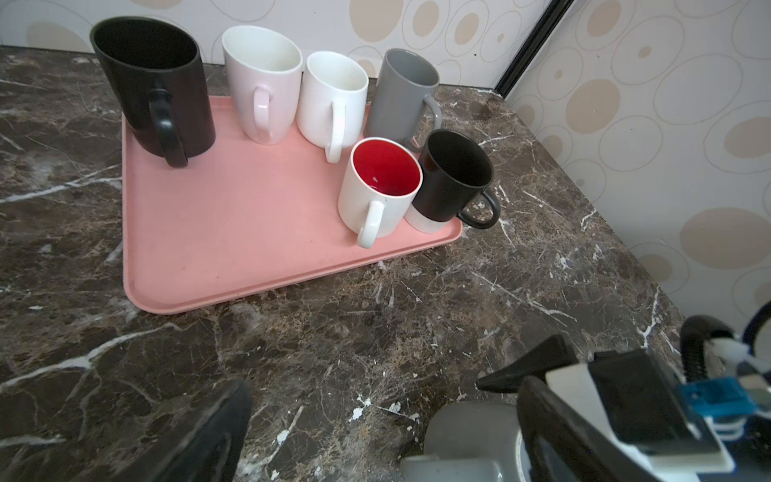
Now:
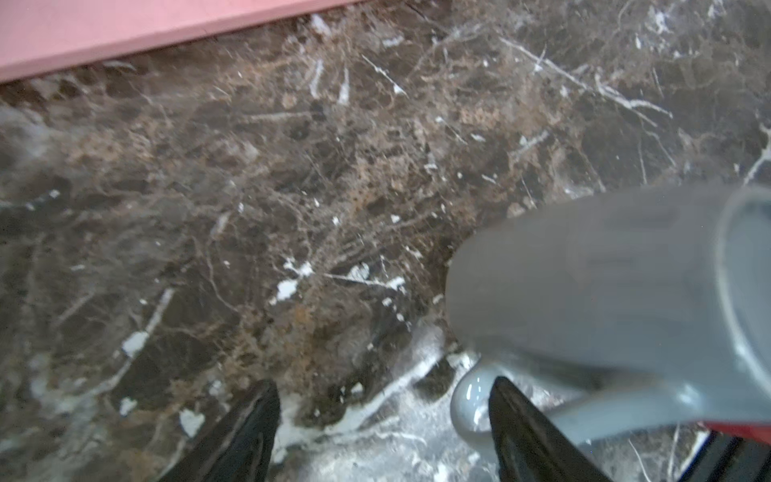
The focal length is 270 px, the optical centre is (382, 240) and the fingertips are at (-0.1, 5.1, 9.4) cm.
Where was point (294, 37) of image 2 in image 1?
[369, 271]
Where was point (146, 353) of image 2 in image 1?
[287, 443]
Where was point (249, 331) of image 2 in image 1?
[336, 437]
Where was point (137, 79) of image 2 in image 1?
[299, 291]
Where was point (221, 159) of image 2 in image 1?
[332, 334]
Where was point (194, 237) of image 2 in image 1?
[315, 377]
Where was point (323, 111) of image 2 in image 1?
[380, 310]
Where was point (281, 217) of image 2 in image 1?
[357, 369]
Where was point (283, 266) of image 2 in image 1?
[356, 398]
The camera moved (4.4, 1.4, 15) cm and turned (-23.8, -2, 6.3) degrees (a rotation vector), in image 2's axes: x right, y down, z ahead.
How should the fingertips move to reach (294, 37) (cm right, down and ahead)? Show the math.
In image 1: (369, 271)
Lens distortion: small, but non-square pixels can throw off triangulation
Depth by eye ~ 15.7 cm
Right of the camera ~ -5.1 cm
Down from the camera ~ -11.0 cm
Offset = (right, down, depth) - fingertips = (-5.1, -11.0, 15.7) - (-0.1, 5.1, 9.4) = (-5.0, -16.1, 6.3) cm
Between the fingers? no
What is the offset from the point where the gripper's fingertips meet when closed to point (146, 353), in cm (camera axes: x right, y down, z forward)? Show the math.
In image 1: (287, 443)
Lens distortion: small
Without the rotation = (287, 443) rotated by (23.8, 2, -6.3) degrees = (327, 309)
Disparity in x = 327 - 146 = 181 px
Pixels from centre = 327 - 382 = -55 px
Depth = (focal length * move right - pixels from centre * move ahead) / disparity = (270 * 4.4 - (-55) * 15) / 181 = (1188 - (-825)) / 181 = 2013 / 181 = 11.1 cm
Right of the camera ~ -9.7 cm
Down from the camera ~ 4.4 cm
Offset = (right, down, depth) - fingertips = (-9.7, 4.4, 11.1) - (-0.1, 5.1, 9.4) = (-9.6, -0.7, 1.7) cm
Between the fingers? no
